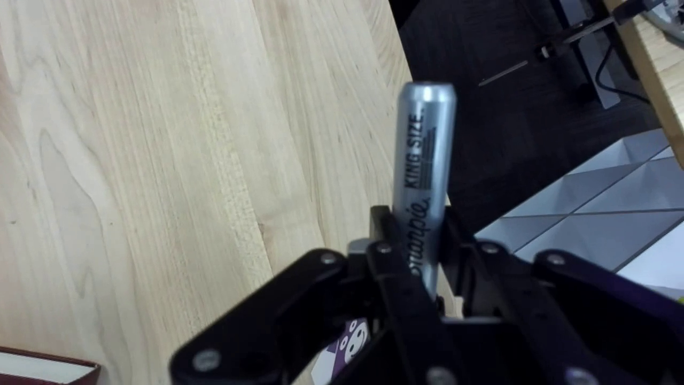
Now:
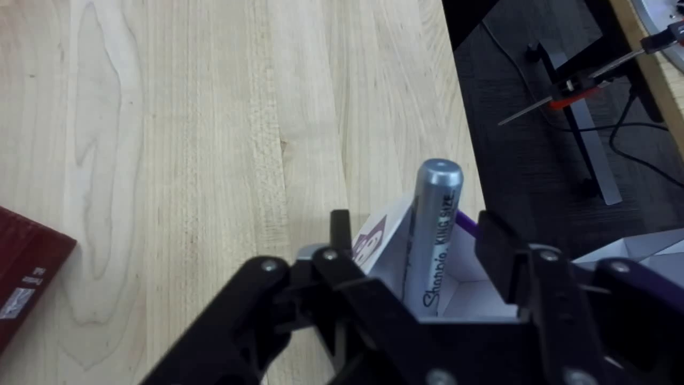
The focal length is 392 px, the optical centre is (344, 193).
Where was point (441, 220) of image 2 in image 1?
moved
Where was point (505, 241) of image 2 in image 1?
on the gripper
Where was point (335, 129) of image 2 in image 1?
[307, 198]
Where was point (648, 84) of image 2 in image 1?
[626, 44]
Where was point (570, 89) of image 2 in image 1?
[545, 55]
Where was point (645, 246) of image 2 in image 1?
[644, 146]
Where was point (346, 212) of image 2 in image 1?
moved
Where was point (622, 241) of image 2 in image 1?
[621, 143]
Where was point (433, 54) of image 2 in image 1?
[393, 89]
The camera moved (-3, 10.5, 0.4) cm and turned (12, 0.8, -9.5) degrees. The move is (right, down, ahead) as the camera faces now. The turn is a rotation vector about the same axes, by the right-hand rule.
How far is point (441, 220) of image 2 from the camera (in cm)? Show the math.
In image 1: it moved, so can't triangulate
Depth: about 18.2 cm
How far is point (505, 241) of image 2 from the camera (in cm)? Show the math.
In image 1: it moves with the camera, so can't triangulate
Depth: about 14.3 cm
